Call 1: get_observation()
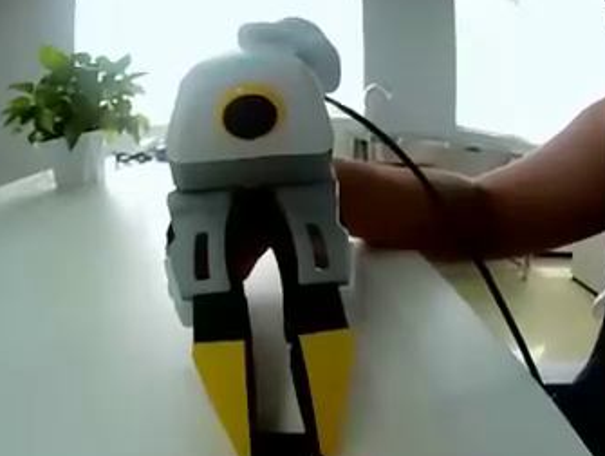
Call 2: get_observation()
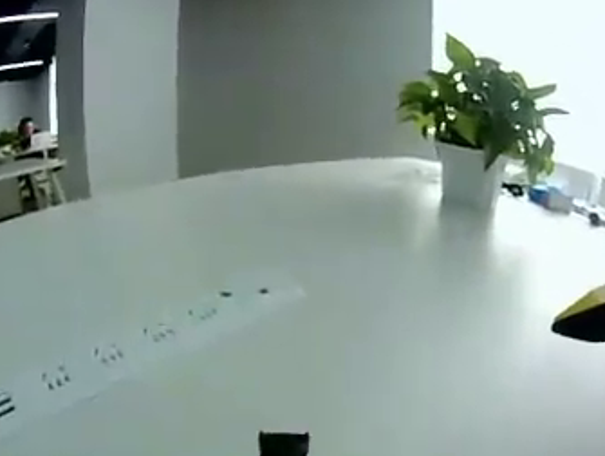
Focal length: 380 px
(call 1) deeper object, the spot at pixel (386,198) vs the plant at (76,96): The plant at (76,96).
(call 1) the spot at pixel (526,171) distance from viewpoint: 342 mm.
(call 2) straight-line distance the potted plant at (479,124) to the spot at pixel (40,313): 740 mm.
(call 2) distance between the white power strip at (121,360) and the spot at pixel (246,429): 110 mm.
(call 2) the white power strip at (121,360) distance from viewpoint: 234 mm.
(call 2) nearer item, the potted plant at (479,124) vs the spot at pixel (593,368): The spot at pixel (593,368).
